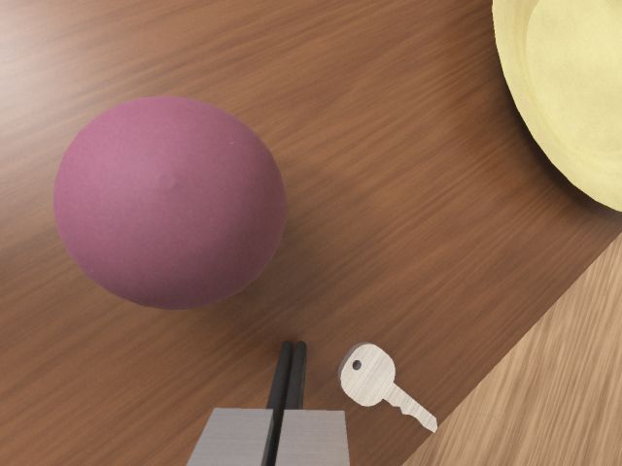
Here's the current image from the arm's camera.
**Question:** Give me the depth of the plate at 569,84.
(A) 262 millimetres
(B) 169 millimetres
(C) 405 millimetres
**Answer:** B

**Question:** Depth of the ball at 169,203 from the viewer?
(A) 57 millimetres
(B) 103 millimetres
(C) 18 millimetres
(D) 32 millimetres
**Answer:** A

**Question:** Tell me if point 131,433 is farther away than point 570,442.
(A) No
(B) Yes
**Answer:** A

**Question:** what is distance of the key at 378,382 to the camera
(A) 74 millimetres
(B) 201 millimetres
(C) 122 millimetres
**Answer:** C

